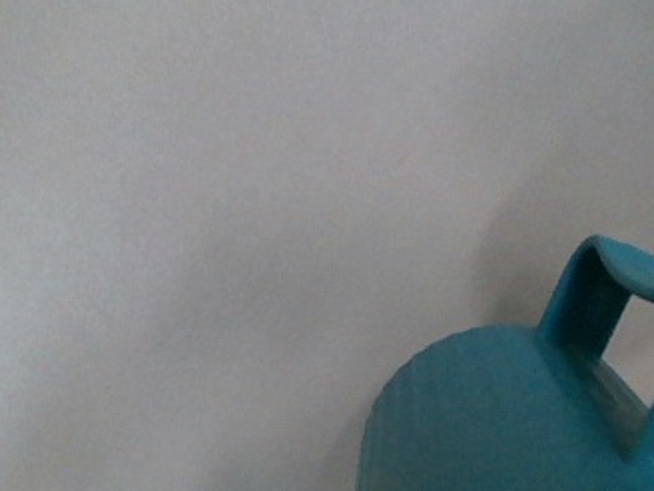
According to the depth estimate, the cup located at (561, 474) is 114 mm from the camera.
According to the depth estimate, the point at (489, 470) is 122 mm from the camera.
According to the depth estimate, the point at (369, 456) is 172 mm from the camera.
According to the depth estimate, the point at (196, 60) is 255 mm from the camera.
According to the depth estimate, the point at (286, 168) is 261 mm from the camera.
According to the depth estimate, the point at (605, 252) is 168 mm from the camera.
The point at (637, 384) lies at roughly 264 mm from the camera.
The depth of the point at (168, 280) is 274 mm.
